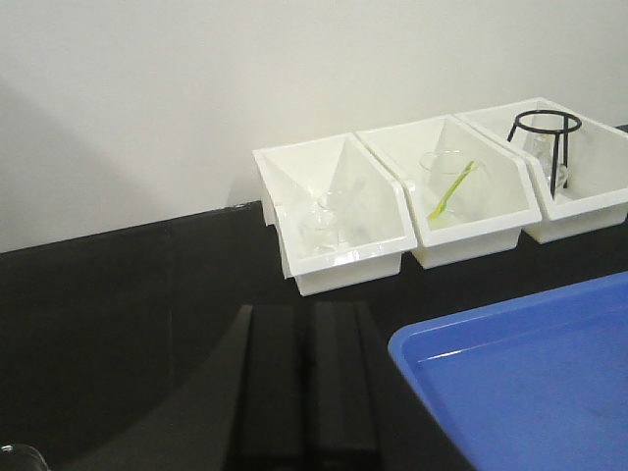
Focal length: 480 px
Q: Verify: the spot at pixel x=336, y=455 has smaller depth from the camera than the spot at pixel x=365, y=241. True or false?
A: true
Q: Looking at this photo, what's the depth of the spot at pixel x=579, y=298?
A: Looks like 0.508 metres.
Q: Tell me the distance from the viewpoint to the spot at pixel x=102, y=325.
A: Somewhere near 0.568 metres.
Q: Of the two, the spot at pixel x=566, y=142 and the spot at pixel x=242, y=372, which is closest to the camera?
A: The spot at pixel x=242, y=372 sits closer.
